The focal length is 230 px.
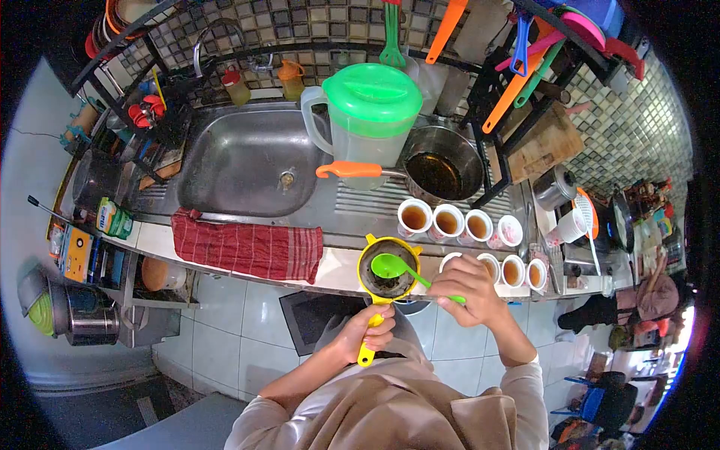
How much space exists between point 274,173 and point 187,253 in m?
0.37

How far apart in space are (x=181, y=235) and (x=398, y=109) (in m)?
0.57

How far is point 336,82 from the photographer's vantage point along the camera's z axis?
1.007 ft

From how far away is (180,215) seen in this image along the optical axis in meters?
0.49

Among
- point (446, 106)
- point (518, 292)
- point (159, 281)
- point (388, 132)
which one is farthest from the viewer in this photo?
point (159, 281)

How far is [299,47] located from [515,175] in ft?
2.14

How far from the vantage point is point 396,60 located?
0.934ft

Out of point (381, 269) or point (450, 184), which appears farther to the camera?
point (450, 184)

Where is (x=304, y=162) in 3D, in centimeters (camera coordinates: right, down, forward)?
(-14.8, -22.1, 70.6)

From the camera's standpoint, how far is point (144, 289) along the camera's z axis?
3.055ft

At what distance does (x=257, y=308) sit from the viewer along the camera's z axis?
1.29 metres

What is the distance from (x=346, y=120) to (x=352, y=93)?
63 millimetres

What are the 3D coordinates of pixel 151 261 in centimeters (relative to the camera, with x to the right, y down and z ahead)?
(-121.8, 17.8, 100.2)

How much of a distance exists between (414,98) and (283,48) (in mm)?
476

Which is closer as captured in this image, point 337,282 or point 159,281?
point 337,282

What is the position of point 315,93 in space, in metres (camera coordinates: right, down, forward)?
(-0.056, -0.222, 0.320)

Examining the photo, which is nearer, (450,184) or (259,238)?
(259,238)

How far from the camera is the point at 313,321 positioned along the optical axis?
50.36 inches

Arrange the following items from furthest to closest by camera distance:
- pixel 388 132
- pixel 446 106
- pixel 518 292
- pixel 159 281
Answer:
pixel 159 281, pixel 446 106, pixel 518 292, pixel 388 132

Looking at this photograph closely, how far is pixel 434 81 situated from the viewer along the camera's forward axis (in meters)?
0.45

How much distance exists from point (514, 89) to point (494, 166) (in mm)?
235

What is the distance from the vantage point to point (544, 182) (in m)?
0.50

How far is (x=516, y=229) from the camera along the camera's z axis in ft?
1.41
